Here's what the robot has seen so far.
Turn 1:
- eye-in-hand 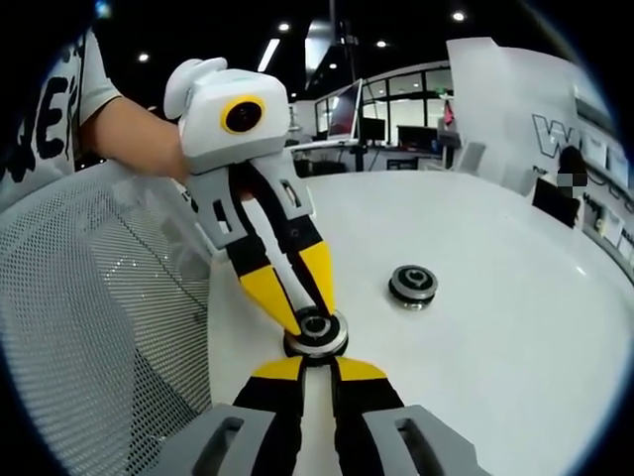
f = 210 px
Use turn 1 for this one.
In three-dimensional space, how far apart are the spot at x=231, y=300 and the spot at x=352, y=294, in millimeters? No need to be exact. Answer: 111 mm.
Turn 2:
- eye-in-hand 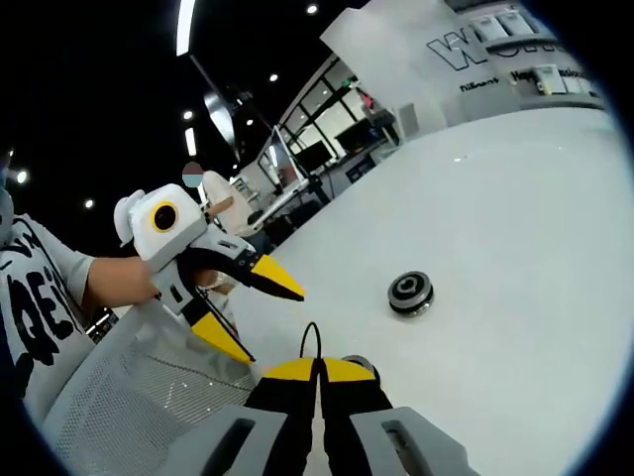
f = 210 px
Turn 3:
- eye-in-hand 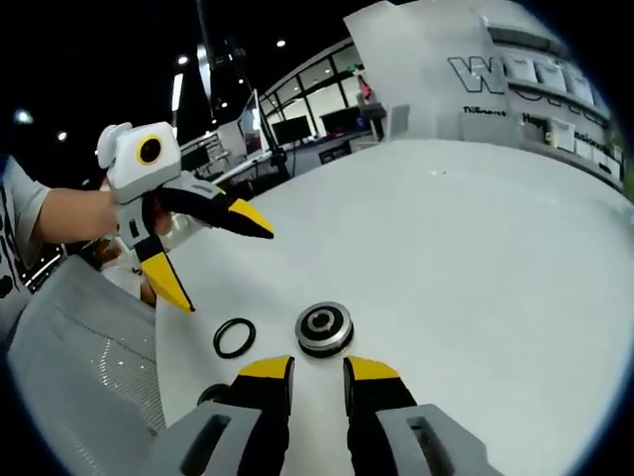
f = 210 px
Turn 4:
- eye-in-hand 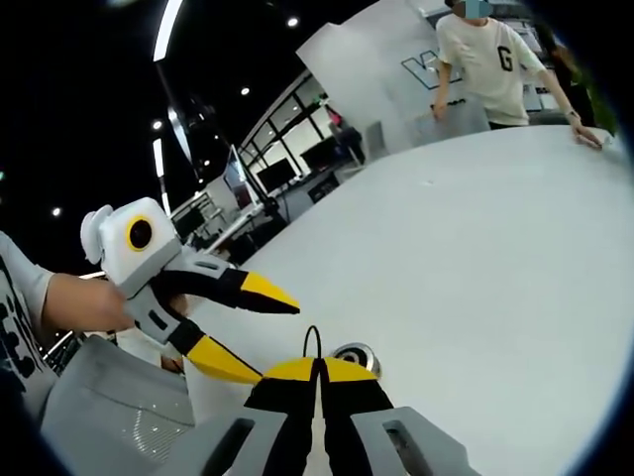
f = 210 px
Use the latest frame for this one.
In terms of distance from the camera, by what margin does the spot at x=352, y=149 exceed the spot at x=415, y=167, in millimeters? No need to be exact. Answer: 1668 mm.
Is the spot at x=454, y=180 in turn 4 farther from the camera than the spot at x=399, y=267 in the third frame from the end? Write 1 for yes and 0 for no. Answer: 1
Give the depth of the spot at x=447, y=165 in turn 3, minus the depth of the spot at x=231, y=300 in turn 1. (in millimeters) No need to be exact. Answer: 244 mm.
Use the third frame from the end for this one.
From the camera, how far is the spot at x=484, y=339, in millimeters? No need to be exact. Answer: 105 mm.
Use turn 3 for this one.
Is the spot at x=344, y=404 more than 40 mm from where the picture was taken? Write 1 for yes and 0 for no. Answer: 1
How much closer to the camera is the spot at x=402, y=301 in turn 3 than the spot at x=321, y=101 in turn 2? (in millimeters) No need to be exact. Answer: 3026 mm.
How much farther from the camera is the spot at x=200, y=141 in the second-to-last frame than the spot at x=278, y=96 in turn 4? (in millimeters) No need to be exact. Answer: 790 mm.
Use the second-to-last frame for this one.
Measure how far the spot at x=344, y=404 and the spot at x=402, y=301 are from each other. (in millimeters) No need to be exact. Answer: 94 mm.
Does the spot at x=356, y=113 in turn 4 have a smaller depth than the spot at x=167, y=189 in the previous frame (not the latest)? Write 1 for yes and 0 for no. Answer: 0
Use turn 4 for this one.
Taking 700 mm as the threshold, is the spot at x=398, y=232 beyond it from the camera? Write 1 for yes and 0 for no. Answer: 0
